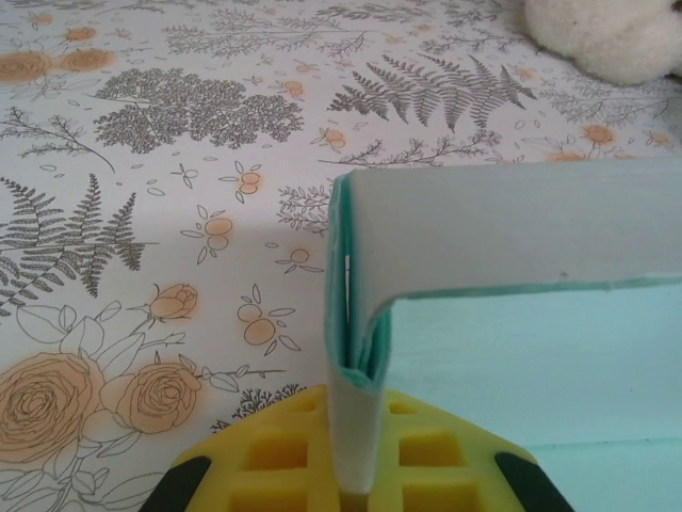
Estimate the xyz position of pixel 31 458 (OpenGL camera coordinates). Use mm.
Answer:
(-103, -66, -135)

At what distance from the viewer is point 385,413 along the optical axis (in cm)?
7.7

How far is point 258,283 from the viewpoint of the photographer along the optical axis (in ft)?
0.605

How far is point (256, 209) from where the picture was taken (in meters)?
0.211

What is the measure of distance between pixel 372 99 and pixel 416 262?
0.841 ft

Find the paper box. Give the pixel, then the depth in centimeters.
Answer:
(512, 341), 10.0 centimeters

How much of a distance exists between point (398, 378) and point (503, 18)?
404 millimetres

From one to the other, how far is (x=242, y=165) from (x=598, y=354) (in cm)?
19.0

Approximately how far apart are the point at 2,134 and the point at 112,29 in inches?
5.22

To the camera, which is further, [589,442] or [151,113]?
[151,113]

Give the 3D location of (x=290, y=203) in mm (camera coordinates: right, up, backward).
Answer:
(-28, 28, -216)

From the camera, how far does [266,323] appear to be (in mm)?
173

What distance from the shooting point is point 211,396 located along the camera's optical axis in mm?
153

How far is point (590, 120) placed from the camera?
0.293 m

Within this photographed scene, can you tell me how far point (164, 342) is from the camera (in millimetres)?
164

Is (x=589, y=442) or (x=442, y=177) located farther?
(x=589, y=442)

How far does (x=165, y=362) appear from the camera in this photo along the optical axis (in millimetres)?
159

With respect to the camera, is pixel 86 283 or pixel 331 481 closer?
pixel 331 481
